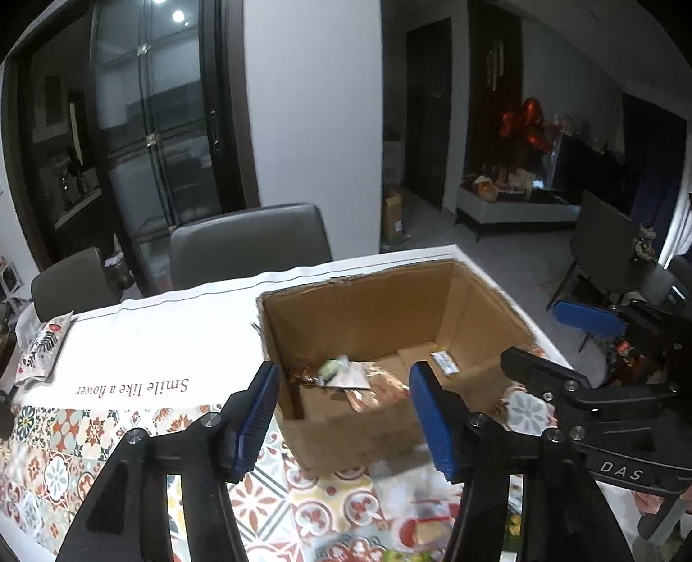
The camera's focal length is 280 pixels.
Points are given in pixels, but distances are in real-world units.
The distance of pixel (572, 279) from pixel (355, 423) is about 2.36 meters.
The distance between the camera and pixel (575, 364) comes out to 1.11 meters.
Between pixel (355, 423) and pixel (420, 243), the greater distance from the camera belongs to pixel (420, 243).
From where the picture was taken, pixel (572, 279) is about 1.68 meters away.
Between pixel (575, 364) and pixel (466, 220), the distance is 1.63 meters.
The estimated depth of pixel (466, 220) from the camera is 2.37 meters.
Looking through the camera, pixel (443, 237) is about 2.26 meters away.
